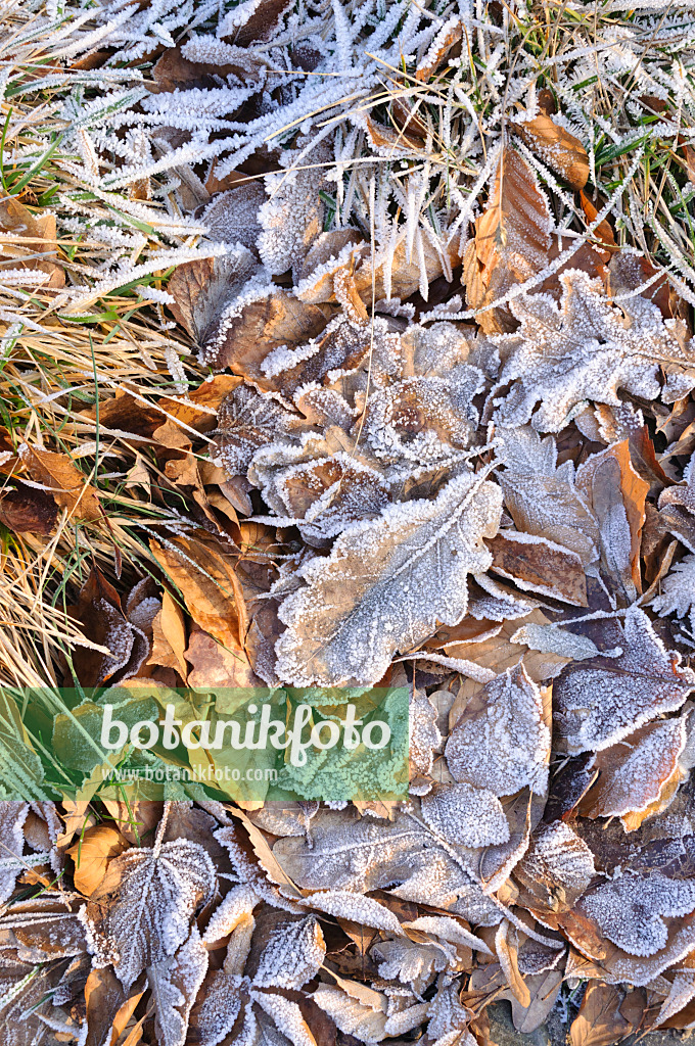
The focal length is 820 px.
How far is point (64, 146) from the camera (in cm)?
30.6
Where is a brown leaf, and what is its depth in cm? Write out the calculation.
Location: (508, 243)
Opposite edges: (487, 333), (524, 161)
Size in the image = sqrt((524 - 487)^2 + (333 - 161)^2) = 176 px
Real size ≈ 6.8 cm
Depth = focal length * real size / size in the image = 820 * 6.8 / 176 = 31.7 cm
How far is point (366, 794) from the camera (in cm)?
30.8
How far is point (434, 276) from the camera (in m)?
0.320
